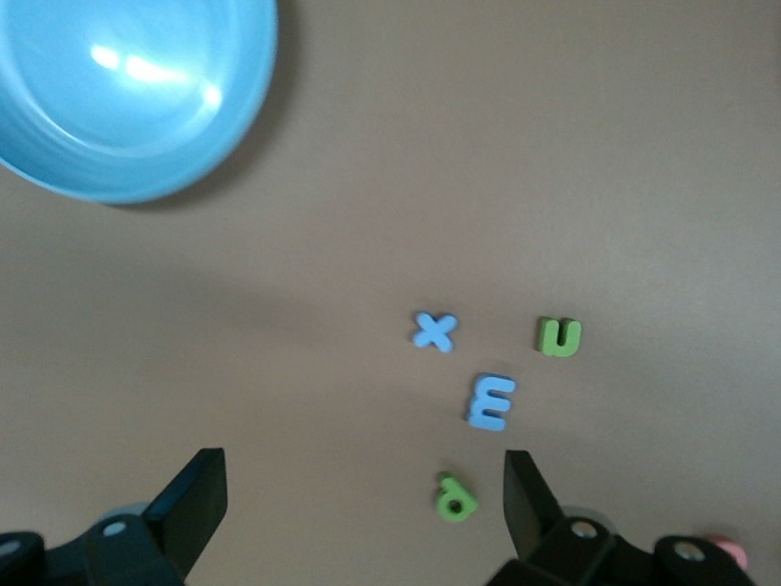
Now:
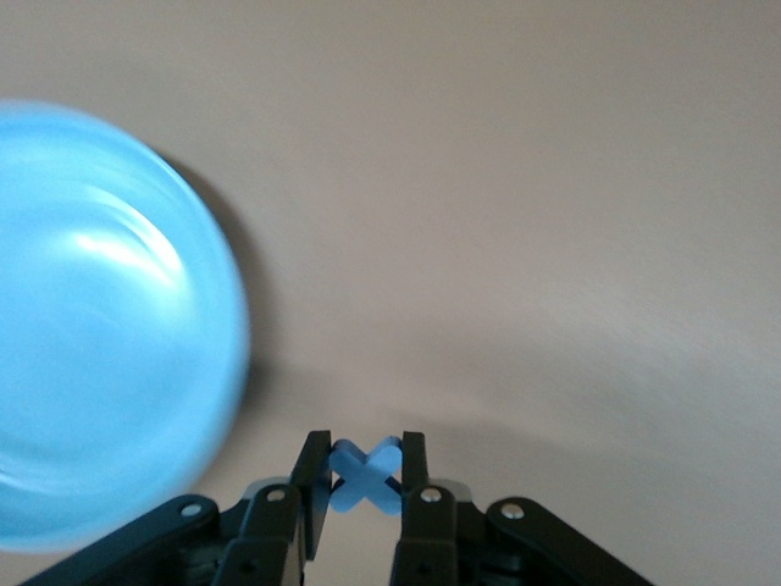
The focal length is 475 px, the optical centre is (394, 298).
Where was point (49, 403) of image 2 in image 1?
[103, 91]
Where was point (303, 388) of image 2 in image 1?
[316, 95]
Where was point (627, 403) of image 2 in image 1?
[585, 130]
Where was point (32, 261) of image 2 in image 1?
out of view
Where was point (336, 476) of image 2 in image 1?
moved
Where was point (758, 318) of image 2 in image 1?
[706, 62]
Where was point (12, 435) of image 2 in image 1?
[74, 117]
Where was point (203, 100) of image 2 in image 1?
out of view
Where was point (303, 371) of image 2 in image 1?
[316, 80]
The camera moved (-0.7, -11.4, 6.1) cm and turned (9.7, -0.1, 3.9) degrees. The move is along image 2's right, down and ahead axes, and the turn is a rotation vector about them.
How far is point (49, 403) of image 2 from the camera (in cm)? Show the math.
Same point in image 1: (103, 91)
Lens distortion: small
With the camera's turn undone = (103, 91) rotated by (-9.7, 0.1, -3.9) degrees = (109, 200)
Parallax in y = 200 - 403 = -203 px
Pixels from centre = 200 - 298 = -98 px
Depth = (focal length * move down - pixels from centre * move ahead) / parallax = (475 * (-11.4) - (-98) * 6.1) / (-203) = (-5415 - (-597.8)) / (-203) = -4817.2 / (-203) = 23.7 cm
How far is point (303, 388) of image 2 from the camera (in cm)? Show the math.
Same point in image 1: (316, 95)
Lens distortion: small
With the camera's turn undone = (316, 95) rotated by (-9.7, 0.1, -3.9) degrees = (311, 190)
Parallax in y = 190 - 388 = -198 px
Pixels from centre = 190 - 298 = -108 px
Depth = (focal length * move down - pixels from centre * move ahead) / parallax = (475 * (-11.4) - (-108) * 6.1) / (-198) = (-5415 - (-658.8)) / (-198) = -4756.2 / (-198) = 24.0 cm
